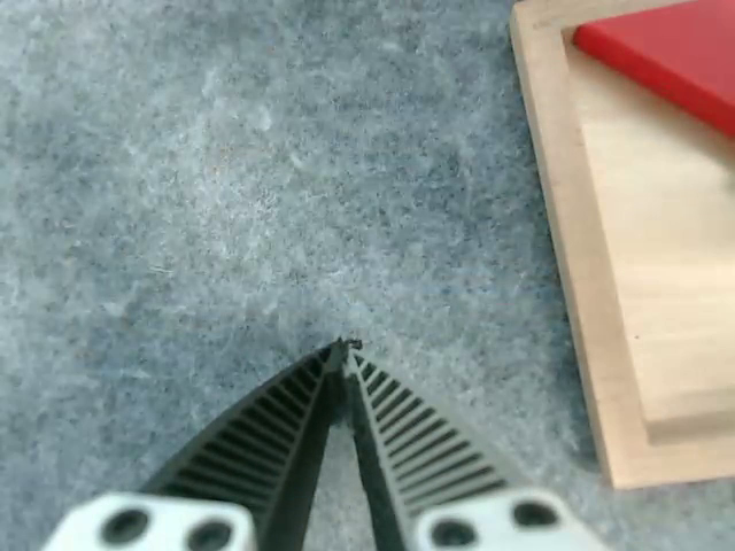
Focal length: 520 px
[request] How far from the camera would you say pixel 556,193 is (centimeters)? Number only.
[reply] 12.5
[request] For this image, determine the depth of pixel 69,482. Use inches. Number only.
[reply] 5.5
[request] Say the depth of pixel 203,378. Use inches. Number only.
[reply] 5.5
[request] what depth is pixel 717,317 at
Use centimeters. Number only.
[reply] 12.3
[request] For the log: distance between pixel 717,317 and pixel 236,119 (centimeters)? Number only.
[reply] 13.3
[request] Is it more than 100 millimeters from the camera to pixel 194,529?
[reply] no
